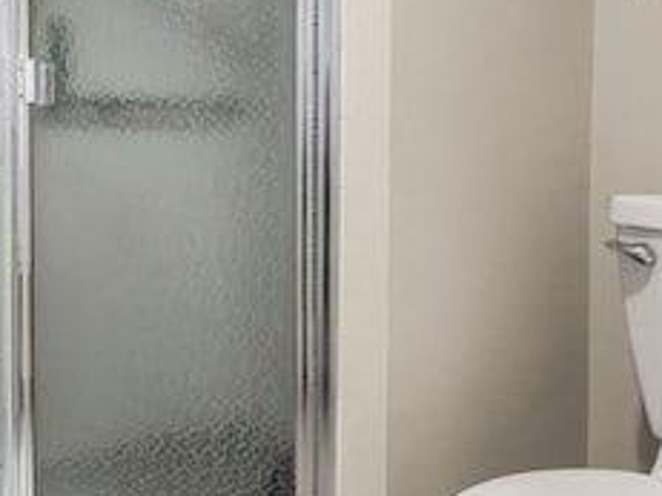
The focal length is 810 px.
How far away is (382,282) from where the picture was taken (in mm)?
1377

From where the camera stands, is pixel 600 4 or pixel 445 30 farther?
pixel 600 4

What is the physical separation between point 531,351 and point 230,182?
64cm

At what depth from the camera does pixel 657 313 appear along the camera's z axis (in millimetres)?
1479

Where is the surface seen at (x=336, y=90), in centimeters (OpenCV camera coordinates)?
(0, -27, 138)

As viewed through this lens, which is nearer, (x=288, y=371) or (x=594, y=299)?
(x=288, y=371)

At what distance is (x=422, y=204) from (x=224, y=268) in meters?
0.37

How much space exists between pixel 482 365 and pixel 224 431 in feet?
1.56

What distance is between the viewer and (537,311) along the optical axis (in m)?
1.69

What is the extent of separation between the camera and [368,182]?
1.36 metres

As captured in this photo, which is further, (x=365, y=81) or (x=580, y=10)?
(x=580, y=10)

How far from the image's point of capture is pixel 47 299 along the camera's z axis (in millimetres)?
1552

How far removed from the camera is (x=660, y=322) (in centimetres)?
148

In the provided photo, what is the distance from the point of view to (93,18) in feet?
4.83

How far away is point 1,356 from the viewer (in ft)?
5.00

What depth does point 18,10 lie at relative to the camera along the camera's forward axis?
1.45 meters

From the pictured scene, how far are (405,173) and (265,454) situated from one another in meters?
0.58

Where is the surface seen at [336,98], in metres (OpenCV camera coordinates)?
(0.00, -0.25, 1.38)

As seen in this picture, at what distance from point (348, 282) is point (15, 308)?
659 millimetres

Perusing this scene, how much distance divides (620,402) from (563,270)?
284 mm

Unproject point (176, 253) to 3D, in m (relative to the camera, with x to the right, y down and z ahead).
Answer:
(-0.30, 0.01, 1.53)
